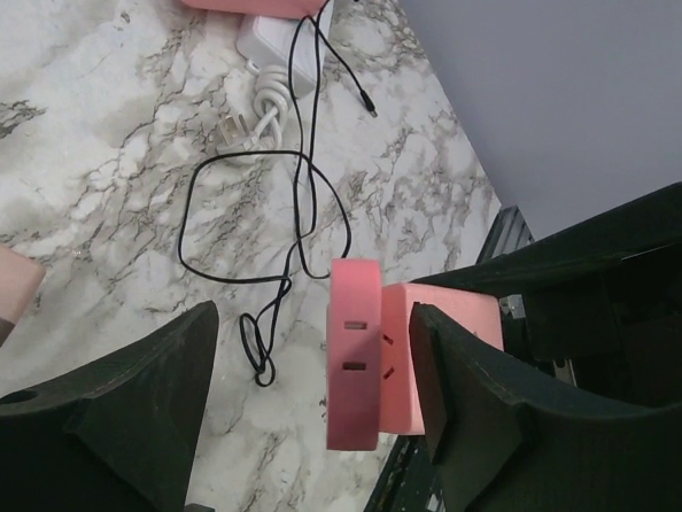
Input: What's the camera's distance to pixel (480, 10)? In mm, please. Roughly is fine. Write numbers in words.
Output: Six hundred thirty-eight millimetres.
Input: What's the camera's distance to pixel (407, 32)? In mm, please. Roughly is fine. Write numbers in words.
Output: Six hundred fifty-five millimetres.
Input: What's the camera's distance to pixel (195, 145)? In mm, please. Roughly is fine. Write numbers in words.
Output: Three hundred thirty-eight millimetres.
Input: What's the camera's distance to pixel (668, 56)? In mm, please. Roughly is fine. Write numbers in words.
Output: Five hundred sixty-nine millimetres.
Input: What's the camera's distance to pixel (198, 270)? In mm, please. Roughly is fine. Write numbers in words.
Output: Three hundred fifteen millimetres.
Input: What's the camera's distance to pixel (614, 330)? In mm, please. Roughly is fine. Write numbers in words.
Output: Two hundred one millimetres.
